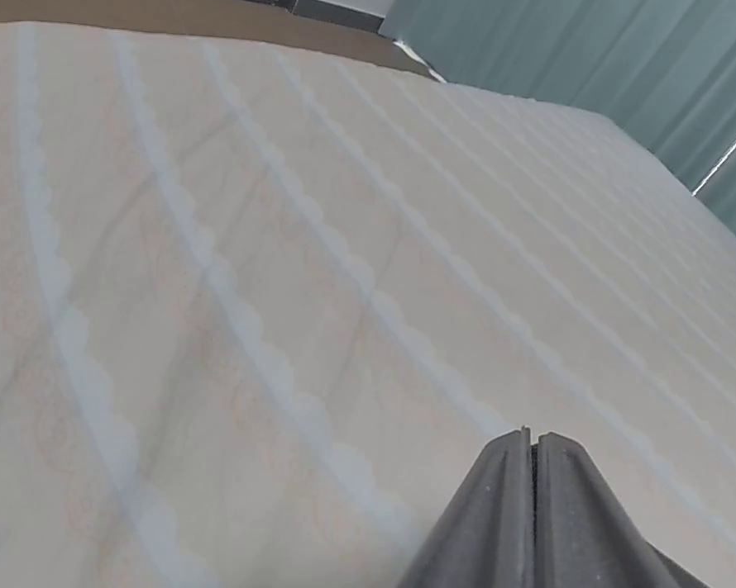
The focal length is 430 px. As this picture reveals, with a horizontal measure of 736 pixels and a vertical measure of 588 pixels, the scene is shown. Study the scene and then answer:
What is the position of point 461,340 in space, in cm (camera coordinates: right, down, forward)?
(5.6, 2.9, 26.1)

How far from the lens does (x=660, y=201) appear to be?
65.3 centimetres

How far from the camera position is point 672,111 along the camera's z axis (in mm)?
1038

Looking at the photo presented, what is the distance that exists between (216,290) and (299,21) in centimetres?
183.3

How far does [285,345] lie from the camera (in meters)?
0.220

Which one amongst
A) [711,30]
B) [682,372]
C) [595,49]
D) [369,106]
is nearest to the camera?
[682,372]

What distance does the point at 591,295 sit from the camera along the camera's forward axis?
1.137ft

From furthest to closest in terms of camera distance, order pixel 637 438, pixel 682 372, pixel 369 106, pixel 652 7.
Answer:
pixel 652 7, pixel 369 106, pixel 682 372, pixel 637 438

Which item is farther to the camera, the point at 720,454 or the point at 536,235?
the point at 536,235

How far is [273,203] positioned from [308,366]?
11.5 cm

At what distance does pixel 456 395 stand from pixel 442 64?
1.847m

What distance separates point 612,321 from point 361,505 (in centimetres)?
26.6

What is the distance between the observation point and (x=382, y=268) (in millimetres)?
278

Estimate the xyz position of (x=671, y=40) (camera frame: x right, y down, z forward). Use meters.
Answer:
(0.917, -0.812, 0.965)

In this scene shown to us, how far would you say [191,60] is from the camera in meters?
0.342

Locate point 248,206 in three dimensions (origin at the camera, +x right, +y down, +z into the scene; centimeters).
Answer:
(-7.5, -5.1, 27.0)

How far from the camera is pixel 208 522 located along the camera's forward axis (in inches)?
6.22

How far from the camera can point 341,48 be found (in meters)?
1.635

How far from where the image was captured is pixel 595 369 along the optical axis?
11.13 inches

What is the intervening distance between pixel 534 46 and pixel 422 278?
4.983 ft

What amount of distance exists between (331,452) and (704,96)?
143.6 cm

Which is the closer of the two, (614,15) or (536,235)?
(536,235)

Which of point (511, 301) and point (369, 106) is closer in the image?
point (511, 301)
